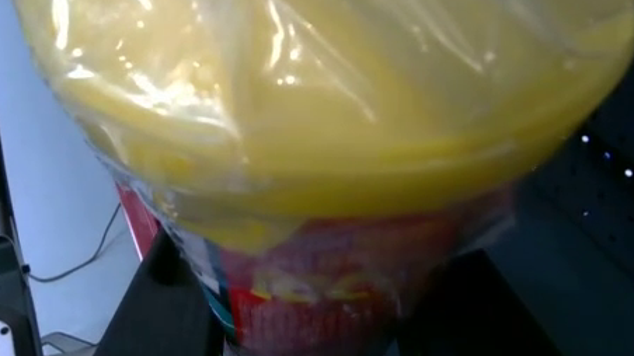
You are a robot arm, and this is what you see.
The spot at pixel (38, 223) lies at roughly 1.171 meters from the camera.
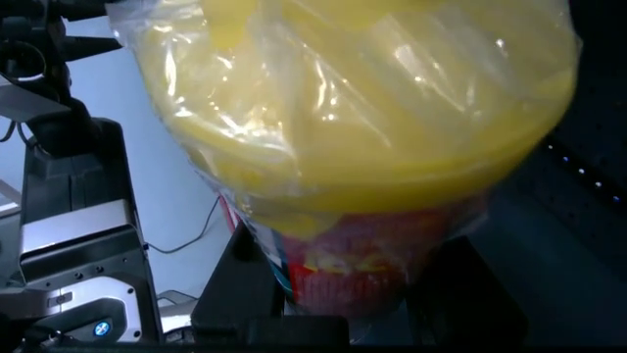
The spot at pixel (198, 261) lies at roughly 1.134 meters from the camera.
